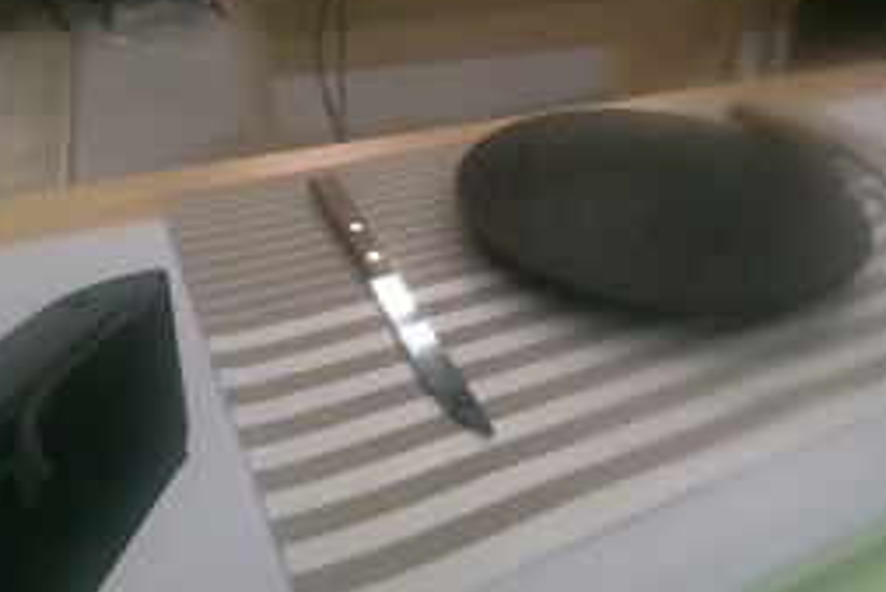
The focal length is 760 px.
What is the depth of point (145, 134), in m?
2.124
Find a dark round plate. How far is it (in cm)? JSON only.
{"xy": [649, 204], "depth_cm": 41.1}
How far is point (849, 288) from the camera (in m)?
0.368
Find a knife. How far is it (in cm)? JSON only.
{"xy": [435, 369], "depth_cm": 30.4}
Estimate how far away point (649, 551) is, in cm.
24.0
